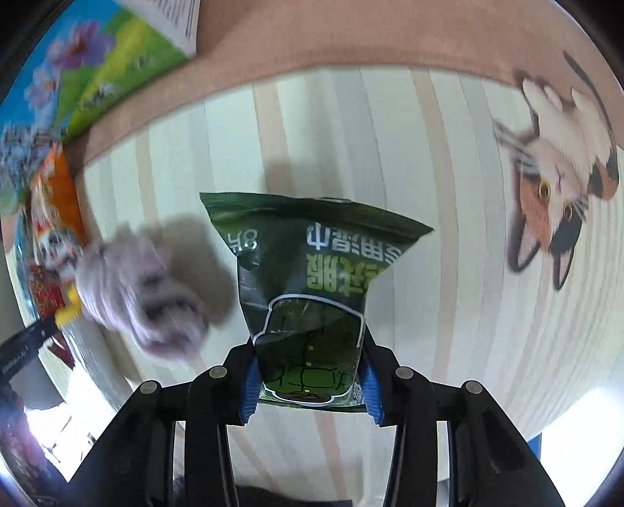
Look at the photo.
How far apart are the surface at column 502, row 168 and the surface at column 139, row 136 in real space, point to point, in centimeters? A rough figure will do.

25 centimeters

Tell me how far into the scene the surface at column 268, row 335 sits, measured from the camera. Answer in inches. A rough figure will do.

3 inches

